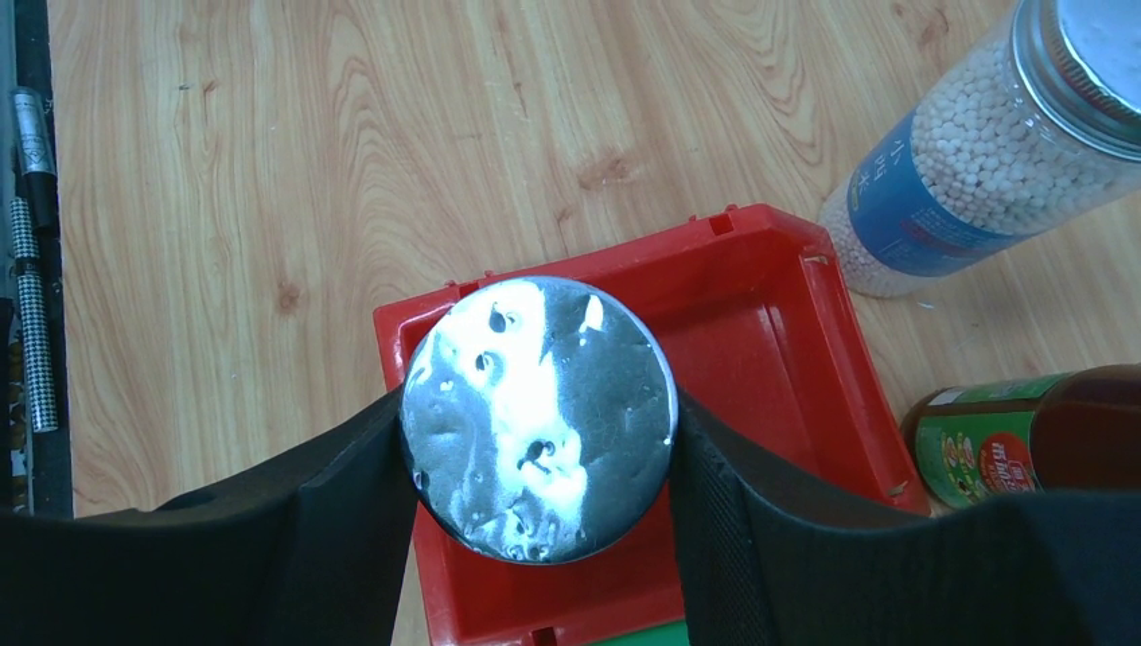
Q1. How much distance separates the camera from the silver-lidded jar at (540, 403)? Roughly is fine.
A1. 112 mm

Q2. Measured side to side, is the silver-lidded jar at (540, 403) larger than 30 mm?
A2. yes

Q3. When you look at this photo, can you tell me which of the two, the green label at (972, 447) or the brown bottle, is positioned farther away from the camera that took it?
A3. the green label

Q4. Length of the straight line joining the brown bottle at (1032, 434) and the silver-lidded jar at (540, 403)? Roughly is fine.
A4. 159 mm

